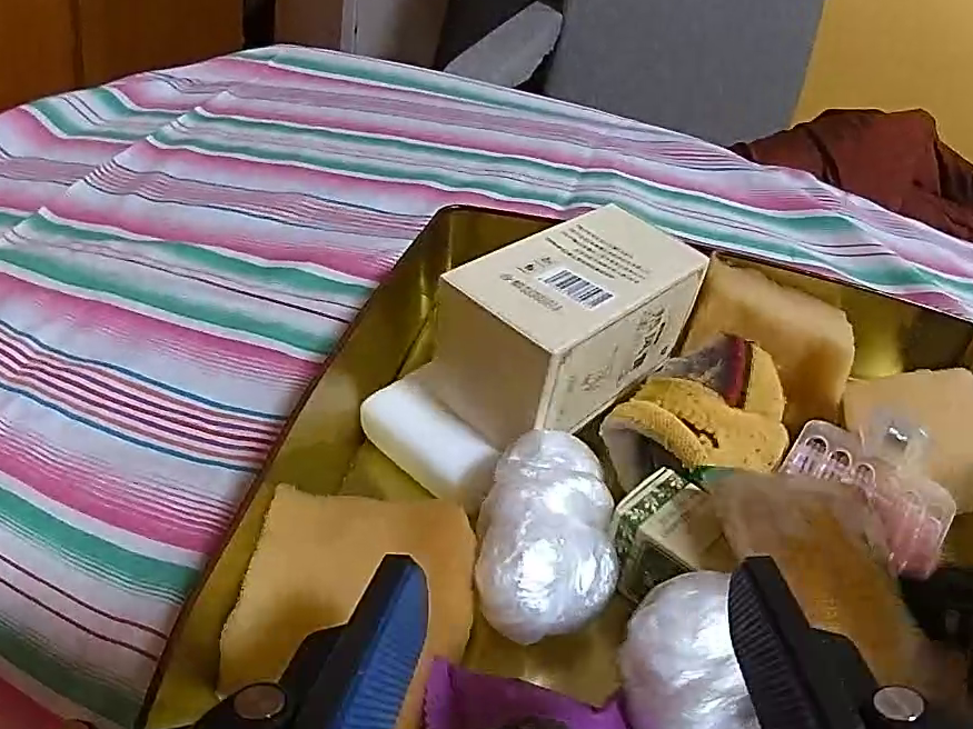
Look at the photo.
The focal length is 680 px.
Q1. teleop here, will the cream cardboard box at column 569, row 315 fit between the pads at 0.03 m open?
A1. no

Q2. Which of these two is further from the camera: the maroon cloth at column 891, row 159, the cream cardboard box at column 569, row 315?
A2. The maroon cloth.

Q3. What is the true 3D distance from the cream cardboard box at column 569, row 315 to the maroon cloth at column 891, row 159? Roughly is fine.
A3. approx 54 cm

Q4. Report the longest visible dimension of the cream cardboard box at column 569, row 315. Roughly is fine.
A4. Looks like 11 cm.

